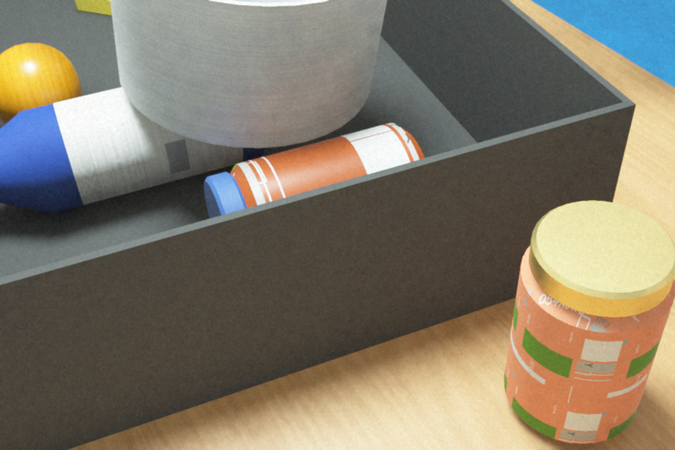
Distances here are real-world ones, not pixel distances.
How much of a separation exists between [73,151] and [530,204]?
0.277m

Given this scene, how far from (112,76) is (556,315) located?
1.505 feet

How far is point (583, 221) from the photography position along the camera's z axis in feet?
1.262

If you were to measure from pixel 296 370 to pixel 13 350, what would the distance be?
0.151 metres

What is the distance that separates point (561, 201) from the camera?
18.06 inches

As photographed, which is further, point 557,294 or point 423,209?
point 423,209

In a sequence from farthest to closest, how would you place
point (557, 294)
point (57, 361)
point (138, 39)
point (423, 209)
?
point (138, 39), point (423, 209), point (57, 361), point (557, 294)

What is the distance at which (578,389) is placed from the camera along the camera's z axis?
38.9 cm

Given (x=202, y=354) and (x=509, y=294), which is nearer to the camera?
(x=202, y=354)

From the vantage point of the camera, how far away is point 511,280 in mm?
486

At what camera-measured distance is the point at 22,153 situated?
516 mm

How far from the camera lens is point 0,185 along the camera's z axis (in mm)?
523

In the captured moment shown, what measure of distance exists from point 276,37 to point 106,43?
336 millimetres

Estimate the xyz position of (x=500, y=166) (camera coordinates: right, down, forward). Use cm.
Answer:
(8.2, -2.9, 42.3)

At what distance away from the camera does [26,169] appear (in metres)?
0.517

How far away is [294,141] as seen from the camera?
1.660 ft

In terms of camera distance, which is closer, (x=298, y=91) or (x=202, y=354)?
(x=202, y=354)

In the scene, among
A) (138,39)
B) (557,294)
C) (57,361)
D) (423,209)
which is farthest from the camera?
(138,39)

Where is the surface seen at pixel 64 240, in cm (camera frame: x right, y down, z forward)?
(-17.6, 1.0, 54.6)

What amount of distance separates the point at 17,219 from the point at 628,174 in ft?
1.359

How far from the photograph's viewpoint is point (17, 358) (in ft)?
1.248

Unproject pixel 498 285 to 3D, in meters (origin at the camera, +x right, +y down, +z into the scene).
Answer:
(0.093, 0.035, 0.485)

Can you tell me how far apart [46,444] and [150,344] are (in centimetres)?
7.8
